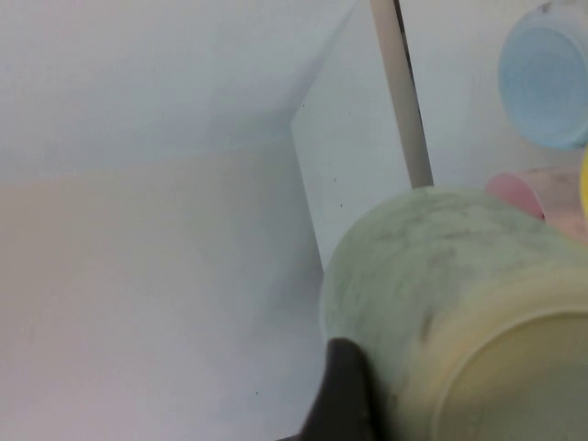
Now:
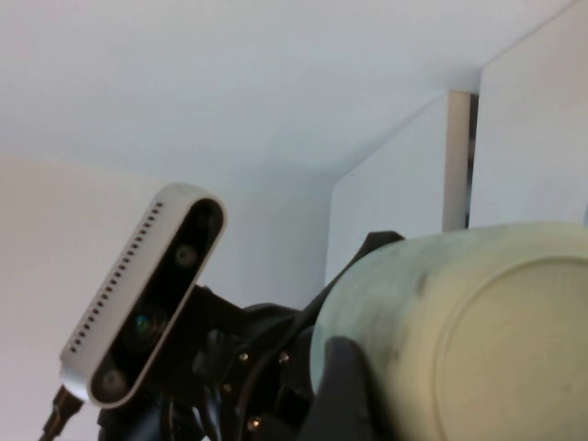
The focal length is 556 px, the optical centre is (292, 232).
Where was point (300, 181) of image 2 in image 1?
[257, 128]
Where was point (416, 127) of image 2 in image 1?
[348, 38]
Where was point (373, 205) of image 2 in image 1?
[331, 130]
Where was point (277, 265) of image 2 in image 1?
[261, 217]
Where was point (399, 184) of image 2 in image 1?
[348, 101]
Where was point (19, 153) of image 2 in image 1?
out of view
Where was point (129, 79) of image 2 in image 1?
[42, 79]
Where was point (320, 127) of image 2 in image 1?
[253, 68]
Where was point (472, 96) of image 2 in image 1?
out of view
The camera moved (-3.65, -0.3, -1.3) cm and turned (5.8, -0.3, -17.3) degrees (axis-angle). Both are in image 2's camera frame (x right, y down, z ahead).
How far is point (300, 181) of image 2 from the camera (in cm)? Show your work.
In image 1: (257, 128)
Lens distortion: small
Corrected for the turn = (257, 128) rotated by (-5.8, 0.3, 17.3) degrees = (284, 179)
Shift in x = 284 − 300 = -16 px
Pixels from centre = 284 − 292 = -8 px
Depth = (focal length × move right − pixels from centre × move ahead) ÷ shift = (556 × (-3.65) − (-8) × (-1.3)) ÷ (-16) = (-2029.4 − 10.4) ÷ (-16) = -2039.8 ÷ (-16) = 127.5 cm
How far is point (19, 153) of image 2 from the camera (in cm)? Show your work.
In image 1: out of view, so can't triangulate
Estimated depth ≈ 118.9 cm
